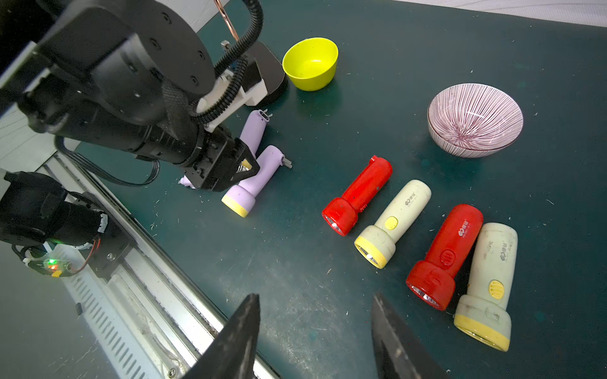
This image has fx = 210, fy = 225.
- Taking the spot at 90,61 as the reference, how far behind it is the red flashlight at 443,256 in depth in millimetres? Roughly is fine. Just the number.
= 116
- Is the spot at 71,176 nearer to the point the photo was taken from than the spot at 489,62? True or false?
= false
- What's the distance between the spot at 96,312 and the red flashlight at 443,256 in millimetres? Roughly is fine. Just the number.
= 515
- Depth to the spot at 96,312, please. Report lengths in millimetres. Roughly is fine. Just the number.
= 337
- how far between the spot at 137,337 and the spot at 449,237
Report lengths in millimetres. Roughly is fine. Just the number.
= 446
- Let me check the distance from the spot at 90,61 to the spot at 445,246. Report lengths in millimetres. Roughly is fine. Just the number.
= 344
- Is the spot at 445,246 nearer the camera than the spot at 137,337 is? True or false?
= true
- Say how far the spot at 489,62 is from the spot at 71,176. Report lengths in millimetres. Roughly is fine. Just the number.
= 883
